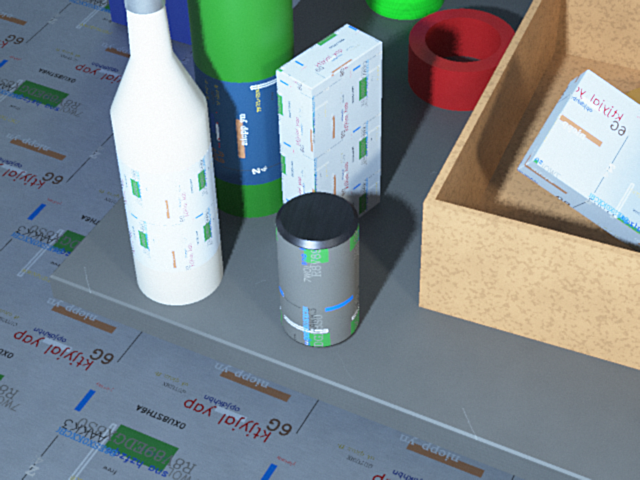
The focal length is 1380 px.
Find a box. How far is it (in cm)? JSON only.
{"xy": [333, 119], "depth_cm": 115.7}
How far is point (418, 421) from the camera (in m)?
1.104
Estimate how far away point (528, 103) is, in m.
1.378
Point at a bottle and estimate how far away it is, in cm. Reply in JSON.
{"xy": [166, 165], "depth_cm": 108.3}
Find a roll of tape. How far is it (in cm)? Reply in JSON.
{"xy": [455, 41], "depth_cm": 143.0}
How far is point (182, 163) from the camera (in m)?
1.088
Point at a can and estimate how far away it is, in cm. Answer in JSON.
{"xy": [318, 268], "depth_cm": 108.5}
